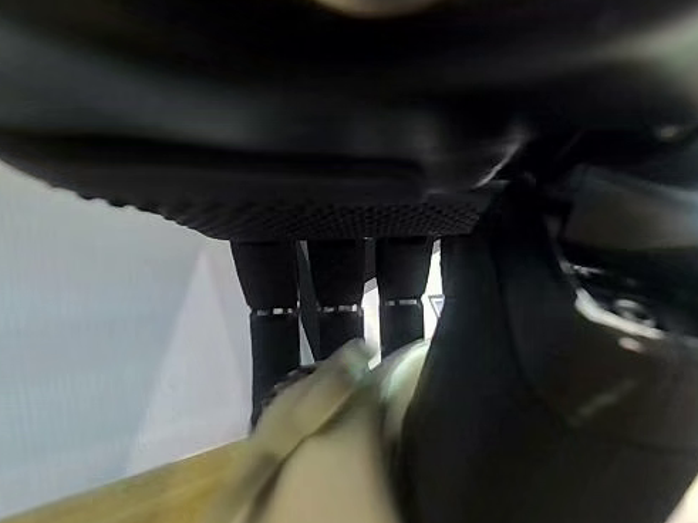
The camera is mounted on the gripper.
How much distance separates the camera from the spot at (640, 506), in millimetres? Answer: approx. 56 mm
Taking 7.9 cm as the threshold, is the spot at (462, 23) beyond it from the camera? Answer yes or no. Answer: no
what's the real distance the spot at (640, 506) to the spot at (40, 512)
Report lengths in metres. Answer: approx. 0.201 m
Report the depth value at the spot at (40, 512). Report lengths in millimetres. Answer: approx. 168 mm
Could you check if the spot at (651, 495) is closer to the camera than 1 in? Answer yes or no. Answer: no
